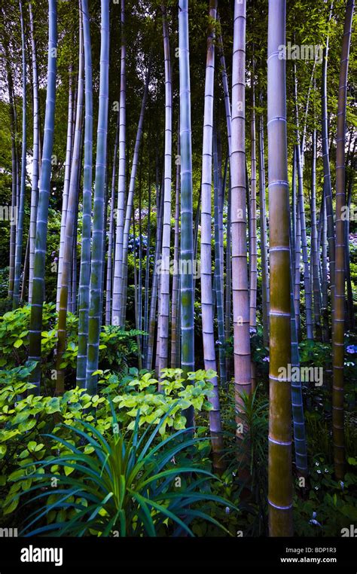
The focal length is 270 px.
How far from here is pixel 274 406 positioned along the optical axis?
3.28 feet

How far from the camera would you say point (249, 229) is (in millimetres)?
3627

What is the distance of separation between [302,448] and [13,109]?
6463 millimetres

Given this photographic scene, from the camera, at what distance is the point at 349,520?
56.4 inches

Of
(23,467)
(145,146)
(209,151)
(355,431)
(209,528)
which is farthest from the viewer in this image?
(145,146)

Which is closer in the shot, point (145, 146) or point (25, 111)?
point (25, 111)

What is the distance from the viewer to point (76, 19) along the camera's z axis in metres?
2.59

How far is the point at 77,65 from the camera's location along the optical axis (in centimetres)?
327

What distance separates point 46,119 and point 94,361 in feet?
5.85

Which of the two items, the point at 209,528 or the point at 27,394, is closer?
the point at 209,528

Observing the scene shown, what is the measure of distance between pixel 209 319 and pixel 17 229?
11.0 ft

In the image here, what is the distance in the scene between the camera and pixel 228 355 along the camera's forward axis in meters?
3.14

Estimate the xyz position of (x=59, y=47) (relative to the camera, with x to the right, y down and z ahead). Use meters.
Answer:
(-1.37, -2.74, 3.03)

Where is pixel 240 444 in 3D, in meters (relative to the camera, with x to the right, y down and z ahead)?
(0.36, 0.92, 1.55)

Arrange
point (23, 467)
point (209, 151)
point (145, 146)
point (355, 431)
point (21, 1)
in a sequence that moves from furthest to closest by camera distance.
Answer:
1. point (145, 146)
2. point (21, 1)
3. point (355, 431)
4. point (209, 151)
5. point (23, 467)

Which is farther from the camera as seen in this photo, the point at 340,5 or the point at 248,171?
the point at 248,171

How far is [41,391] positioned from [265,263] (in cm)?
290

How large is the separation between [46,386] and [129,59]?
13.9 ft

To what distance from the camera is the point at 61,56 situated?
2885 mm

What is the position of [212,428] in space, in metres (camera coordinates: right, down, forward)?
(0.22, 0.92, 1.72)

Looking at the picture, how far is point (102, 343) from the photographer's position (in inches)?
106

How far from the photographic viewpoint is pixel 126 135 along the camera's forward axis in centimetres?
449

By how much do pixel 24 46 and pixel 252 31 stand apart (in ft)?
9.33
